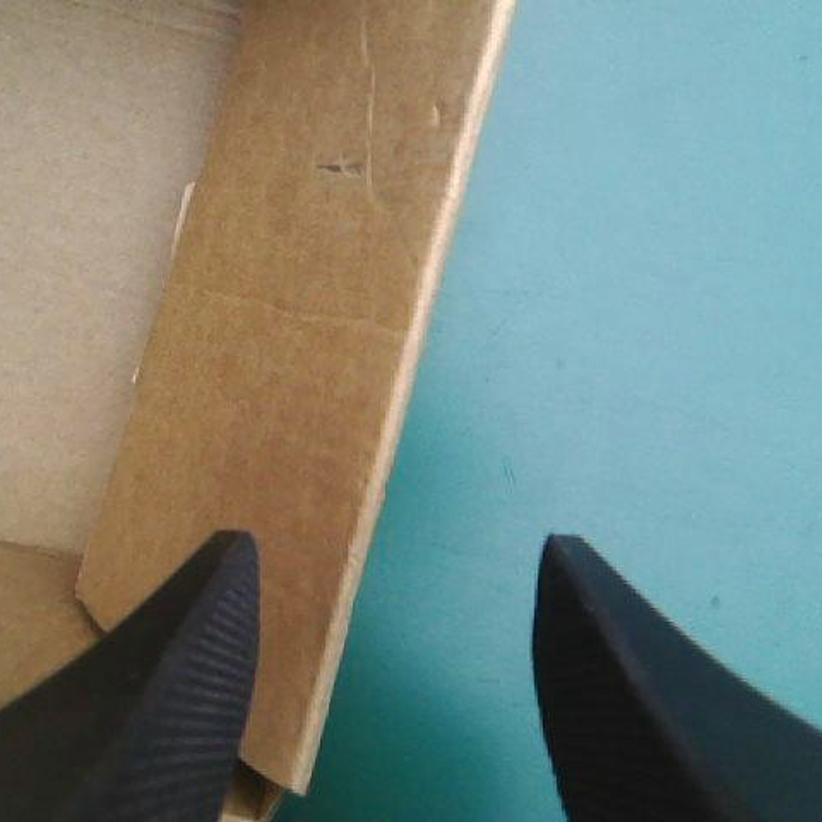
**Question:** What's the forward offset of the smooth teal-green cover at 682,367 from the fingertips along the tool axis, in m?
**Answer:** The approach depth from the fingertips to the smooth teal-green cover at 682,367 is about 0.144 meters.

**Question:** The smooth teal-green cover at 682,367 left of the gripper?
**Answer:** nope

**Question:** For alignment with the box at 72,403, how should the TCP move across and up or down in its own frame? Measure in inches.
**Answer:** To line the gripper up with the box at 72,403 in its own frame, it should move 3.8 inches to the left and 1.1 inches down.

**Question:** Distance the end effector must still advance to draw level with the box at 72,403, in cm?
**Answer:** Along the tool axis, the box at 72,403 sits beyond the tool tip by 13.5 centimeters.

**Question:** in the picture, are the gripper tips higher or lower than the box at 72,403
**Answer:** In the picture, the gripper tips appear lower than the box at 72,403.

